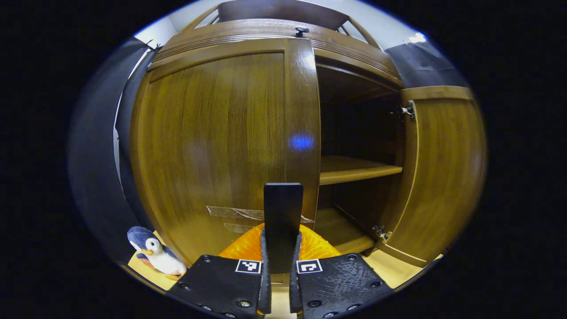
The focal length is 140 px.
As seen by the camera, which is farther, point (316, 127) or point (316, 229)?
point (316, 229)

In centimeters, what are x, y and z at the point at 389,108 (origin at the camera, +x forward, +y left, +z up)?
(25.0, -26.2, 14.6)

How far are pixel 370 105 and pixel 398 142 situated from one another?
0.502 ft

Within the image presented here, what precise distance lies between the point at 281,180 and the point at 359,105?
0.398m

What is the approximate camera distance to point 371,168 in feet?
0.801

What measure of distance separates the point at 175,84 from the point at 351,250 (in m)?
0.558

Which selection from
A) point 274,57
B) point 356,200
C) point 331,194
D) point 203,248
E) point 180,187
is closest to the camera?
point 274,57

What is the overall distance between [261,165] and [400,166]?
0.305 metres

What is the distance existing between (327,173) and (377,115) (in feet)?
0.842

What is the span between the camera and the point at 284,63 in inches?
4.94

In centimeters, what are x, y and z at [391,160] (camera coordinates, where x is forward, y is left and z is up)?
(26.8, -26.5, 0.3)

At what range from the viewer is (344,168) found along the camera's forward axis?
0.252m

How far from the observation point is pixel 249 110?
138 mm

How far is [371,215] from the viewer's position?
0.329 metres

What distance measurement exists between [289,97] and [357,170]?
0.187 metres

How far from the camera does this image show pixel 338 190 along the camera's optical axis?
1.784 ft

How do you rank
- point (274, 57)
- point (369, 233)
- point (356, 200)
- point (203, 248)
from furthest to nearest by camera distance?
point (356, 200)
point (369, 233)
point (203, 248)
point (274, 57)

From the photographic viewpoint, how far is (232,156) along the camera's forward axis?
5.70 inches

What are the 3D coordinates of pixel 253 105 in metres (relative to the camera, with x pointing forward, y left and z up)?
(0.136, 0.030, 0.067)

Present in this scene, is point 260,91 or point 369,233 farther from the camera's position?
point 369,233

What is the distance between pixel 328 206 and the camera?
583 millimetres

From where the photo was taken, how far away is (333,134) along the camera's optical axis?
0.530 m
